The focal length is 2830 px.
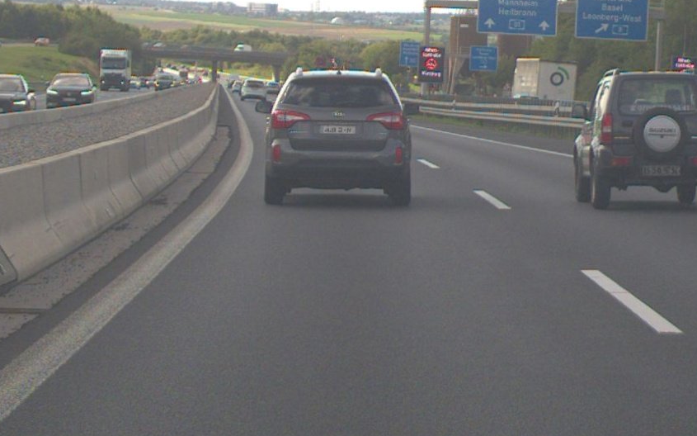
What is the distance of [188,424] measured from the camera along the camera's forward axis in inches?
505

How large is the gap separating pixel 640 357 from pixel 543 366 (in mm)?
841

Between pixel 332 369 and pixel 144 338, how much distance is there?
2.30m

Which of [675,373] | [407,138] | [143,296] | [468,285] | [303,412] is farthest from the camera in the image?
[407,138]

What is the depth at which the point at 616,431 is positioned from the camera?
12593 mm

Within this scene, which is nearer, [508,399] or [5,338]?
[508,399]

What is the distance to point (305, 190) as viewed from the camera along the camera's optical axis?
1341 inches

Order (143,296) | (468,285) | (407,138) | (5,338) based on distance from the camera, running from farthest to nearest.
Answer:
(407,138) → (468,285) → (143,296) → (5,338)

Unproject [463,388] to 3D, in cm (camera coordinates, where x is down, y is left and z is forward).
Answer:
(86, -59, 1443)

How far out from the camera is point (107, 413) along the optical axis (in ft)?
43.4

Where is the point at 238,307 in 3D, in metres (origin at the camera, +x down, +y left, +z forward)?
(0.60, 0.75, 19.32)

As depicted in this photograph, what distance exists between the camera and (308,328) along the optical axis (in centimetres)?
1796

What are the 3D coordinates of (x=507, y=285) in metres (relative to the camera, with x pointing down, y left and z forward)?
(0.51, -1.22, 21.61)

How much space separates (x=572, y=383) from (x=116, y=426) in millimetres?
2695

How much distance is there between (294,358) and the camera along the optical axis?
15676 millimetres

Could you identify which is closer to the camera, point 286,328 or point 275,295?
point 286,328

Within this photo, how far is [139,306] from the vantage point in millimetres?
19279

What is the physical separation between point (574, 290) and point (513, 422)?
8044mm

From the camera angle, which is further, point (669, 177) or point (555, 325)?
point (669, 177)

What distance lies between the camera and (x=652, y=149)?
33.7 m

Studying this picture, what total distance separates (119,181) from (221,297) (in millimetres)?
10084

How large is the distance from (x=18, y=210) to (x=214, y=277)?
1.69 metres

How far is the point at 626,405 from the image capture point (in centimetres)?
1331
